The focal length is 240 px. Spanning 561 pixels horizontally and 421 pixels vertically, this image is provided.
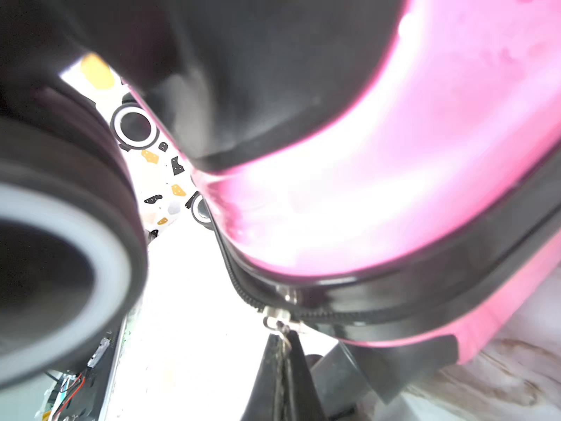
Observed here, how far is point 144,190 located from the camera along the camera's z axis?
0.59 meters

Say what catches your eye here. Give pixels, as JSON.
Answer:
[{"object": "zippers", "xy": [352, 315]}, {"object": "slider", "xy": [279, 317]}]

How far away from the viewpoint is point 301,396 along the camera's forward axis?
0.208ft

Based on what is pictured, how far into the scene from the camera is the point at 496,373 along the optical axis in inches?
5.22

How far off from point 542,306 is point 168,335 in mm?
362

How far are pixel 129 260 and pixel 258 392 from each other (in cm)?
4.7

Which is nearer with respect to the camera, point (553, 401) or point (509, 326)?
point (553, 401)

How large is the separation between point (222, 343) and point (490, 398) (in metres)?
0.22

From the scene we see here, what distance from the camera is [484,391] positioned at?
13.1 centimetres

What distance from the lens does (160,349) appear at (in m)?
0.30

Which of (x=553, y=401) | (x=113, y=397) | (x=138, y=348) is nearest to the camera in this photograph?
(x=553, y=401)

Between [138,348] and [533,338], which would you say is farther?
[138,348]

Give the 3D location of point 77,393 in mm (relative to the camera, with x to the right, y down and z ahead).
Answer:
(-275, 232, 325)

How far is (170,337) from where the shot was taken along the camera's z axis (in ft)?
1.00

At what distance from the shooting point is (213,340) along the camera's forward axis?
0.863 ft

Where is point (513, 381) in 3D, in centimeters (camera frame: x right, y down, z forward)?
(12.7, 8.7, 12.8)

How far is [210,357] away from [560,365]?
264mm

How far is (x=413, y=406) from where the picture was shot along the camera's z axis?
0.470ft
